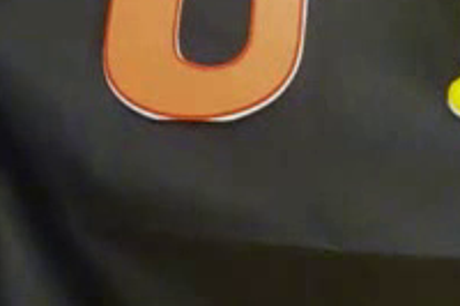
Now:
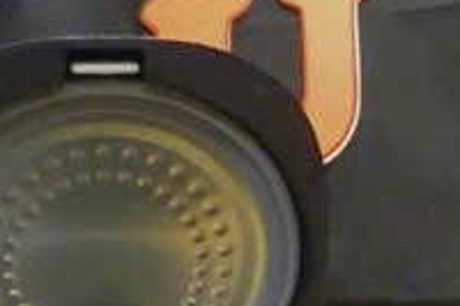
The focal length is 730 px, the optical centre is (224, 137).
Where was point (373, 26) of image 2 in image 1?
out of view
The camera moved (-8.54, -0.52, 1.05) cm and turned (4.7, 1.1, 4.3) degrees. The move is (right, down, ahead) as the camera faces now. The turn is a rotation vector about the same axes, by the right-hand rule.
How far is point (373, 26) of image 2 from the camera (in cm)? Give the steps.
In image 1: out of view, so can't triangulate
Depth by eye ~ 81.6 cm
